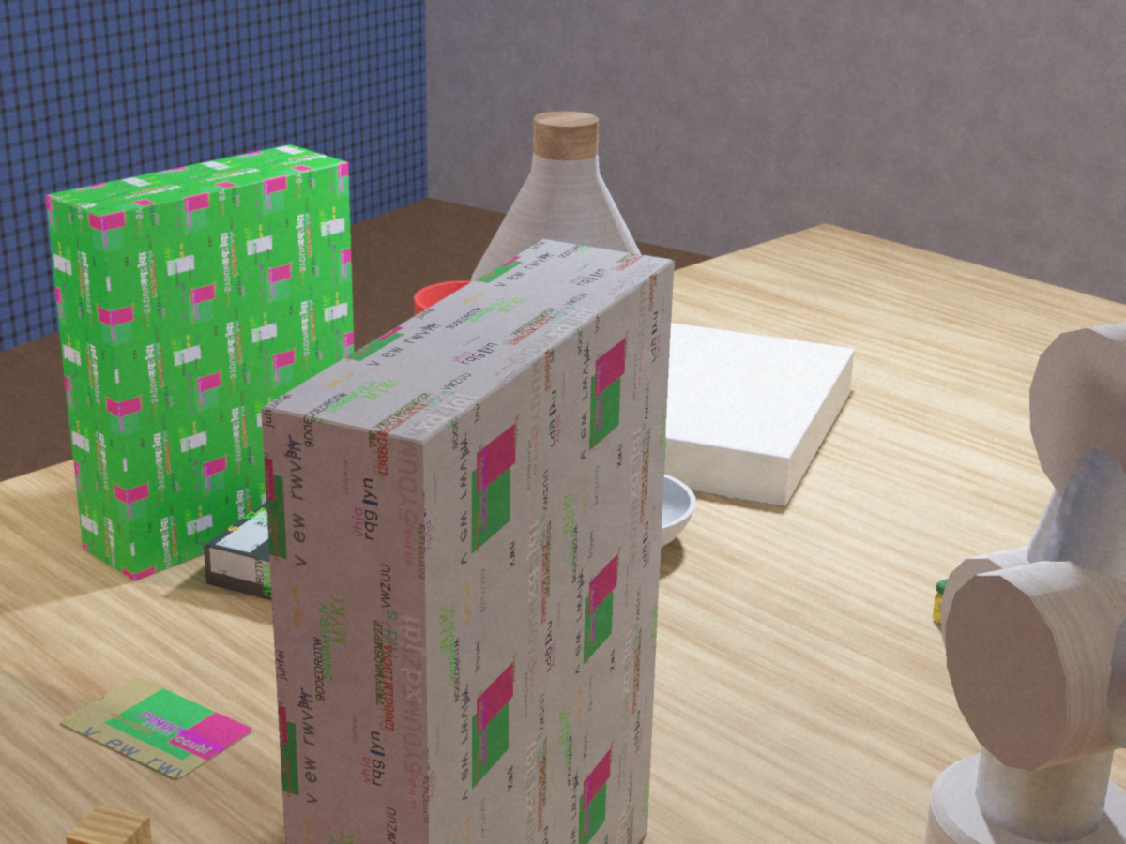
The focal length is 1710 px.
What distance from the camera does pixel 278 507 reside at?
557 mm

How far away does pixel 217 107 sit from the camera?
4.233 metres

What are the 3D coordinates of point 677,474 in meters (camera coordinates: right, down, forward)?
(0.076, 0.036, 1.144)

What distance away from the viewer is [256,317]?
102.4 centimetres

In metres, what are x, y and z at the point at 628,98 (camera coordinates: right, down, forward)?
(0.174, -0.864, 4.564)

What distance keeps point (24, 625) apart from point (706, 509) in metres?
0.431

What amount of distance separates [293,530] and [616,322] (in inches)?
6.24

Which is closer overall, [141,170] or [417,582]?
[417,582]

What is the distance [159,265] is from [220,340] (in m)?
0.067

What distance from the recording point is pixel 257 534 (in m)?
1.018

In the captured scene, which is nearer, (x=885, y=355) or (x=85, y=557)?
(x=85, y=557)

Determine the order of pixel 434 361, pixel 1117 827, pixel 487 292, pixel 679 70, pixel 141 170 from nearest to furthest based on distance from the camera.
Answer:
pixel 434 361 < pixel 487 292 < pixel 1117 827 < pixel 141 170 < pixel 679 70

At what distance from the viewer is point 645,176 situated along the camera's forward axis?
15.138 ft

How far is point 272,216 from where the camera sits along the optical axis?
101.0 cm

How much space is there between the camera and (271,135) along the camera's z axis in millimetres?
4423

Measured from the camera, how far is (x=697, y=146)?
449.4 centimetres

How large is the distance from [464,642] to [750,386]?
67.3 cm

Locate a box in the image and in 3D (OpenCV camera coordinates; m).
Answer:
(192, 338), at (-0.216, -0.049, 0.994)
